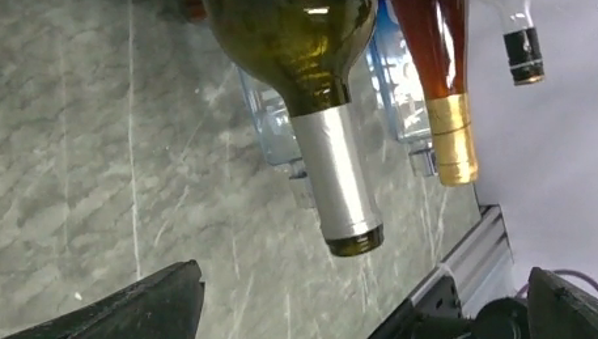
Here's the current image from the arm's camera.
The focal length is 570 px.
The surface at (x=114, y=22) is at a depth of 36.3 centimeters.
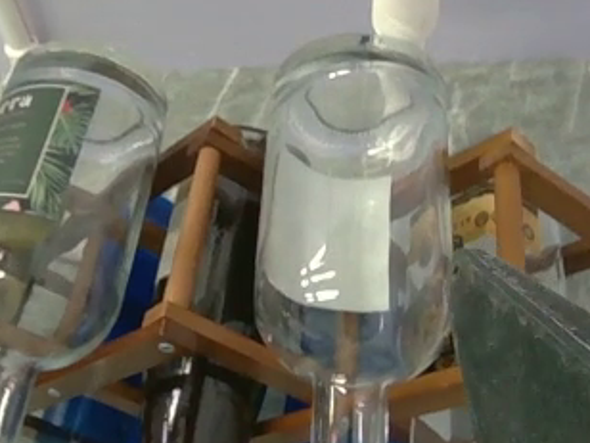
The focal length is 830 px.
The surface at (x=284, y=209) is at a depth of 39.4 centimeters.
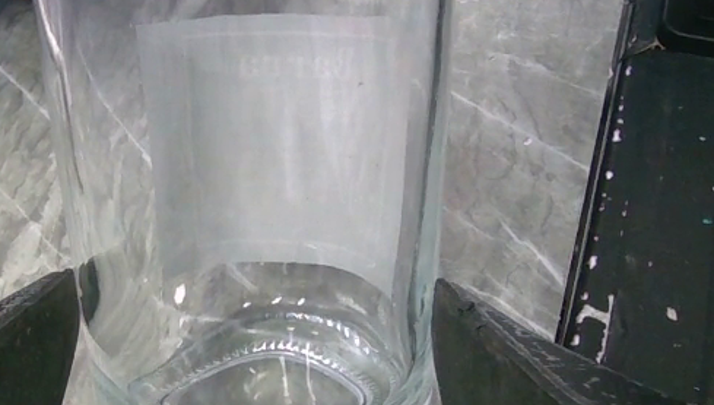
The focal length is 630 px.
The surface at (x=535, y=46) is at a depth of 30.1 centimeters.
